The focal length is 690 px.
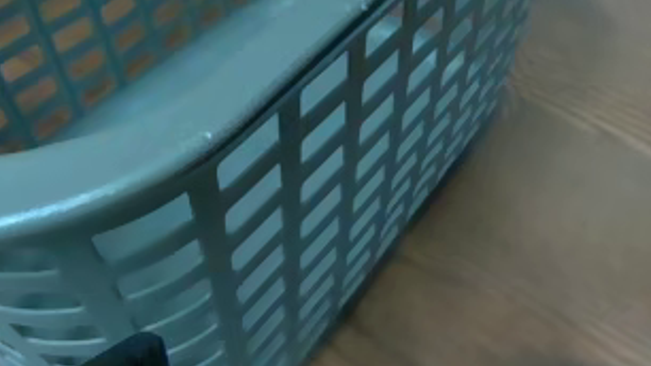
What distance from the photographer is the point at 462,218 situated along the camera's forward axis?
18.95 inches

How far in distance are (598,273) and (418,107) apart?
205 millimetres

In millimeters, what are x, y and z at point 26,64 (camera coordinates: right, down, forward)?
(-178, -73, 454)

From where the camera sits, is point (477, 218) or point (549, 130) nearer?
point (477, 218)

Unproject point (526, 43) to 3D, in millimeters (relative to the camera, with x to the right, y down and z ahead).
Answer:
(184, -127, 607)

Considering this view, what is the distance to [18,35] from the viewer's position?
439mm

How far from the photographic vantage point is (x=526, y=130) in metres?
0.534

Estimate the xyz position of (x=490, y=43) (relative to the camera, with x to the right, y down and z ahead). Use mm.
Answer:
(94, -79, 382)

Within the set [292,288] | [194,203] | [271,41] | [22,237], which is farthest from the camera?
[292,288]

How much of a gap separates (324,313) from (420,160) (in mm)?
96

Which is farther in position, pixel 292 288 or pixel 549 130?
pixel 549 130

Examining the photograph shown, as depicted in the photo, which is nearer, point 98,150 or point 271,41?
point 98,150

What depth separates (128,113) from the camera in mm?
516

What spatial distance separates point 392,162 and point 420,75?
0.045 m

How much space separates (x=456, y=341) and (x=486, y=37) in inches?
7.28

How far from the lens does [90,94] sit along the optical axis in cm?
50.4

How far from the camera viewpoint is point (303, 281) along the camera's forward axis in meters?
0.314

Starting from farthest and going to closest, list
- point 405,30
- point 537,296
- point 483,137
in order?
point 483,137 > point 537,296 > point 405,30

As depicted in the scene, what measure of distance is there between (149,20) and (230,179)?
0.331m

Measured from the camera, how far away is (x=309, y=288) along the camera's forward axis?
331 millimetres

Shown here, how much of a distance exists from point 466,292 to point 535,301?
44 mm

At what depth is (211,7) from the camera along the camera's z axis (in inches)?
22.19

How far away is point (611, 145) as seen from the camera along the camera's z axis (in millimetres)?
519
